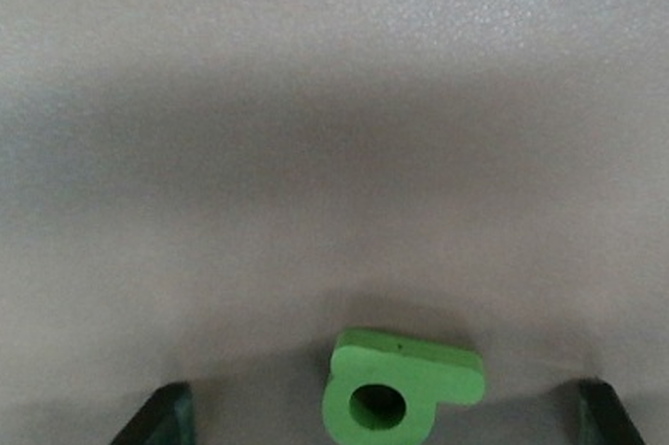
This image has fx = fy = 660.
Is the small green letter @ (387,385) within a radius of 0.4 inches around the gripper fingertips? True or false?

false

